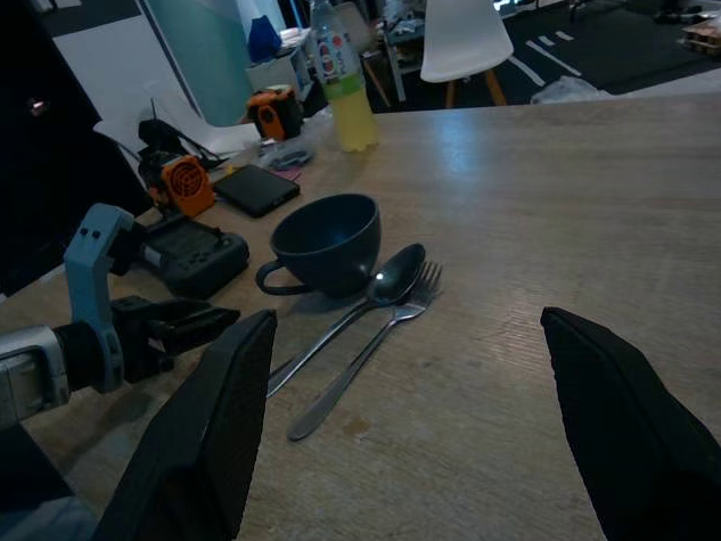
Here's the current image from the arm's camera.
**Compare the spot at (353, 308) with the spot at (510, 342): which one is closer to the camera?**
The spot at (510, 342).

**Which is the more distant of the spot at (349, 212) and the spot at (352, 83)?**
The spot at (352, 83).

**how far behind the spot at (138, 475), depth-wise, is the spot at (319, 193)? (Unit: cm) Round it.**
Around 54 cm.

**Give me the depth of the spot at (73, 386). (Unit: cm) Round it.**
Around 31 cm.

